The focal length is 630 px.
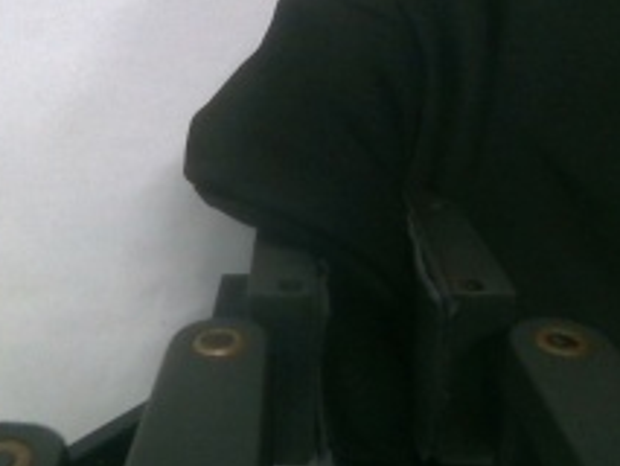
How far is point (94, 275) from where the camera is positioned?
0.106 metres

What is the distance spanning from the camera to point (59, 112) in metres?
0.105

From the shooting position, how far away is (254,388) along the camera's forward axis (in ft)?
0.213

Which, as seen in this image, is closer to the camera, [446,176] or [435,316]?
[435,316]

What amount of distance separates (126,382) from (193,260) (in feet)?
0.076

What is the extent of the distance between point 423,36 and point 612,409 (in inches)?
2.51

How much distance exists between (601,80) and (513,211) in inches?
1.28

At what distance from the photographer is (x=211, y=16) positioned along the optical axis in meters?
0.113

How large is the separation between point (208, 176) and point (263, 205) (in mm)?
11

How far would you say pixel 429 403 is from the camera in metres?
0.081

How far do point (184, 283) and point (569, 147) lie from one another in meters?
0.071

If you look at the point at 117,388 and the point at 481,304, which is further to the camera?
the point at 117,388

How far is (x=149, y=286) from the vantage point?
0.108 meters

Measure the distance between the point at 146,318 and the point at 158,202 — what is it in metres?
0.020

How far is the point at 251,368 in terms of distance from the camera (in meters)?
0.068

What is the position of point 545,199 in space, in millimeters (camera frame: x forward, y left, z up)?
(108, -40, 6)

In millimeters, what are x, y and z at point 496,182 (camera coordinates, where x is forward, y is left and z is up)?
(106, -31, 9)

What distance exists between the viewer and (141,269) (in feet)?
0.353

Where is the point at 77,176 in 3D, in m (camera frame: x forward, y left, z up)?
(0.106, 0.039, 0.010)

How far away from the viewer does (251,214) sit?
8.9 centimetres

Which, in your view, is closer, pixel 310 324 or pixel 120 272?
pixel 310 324
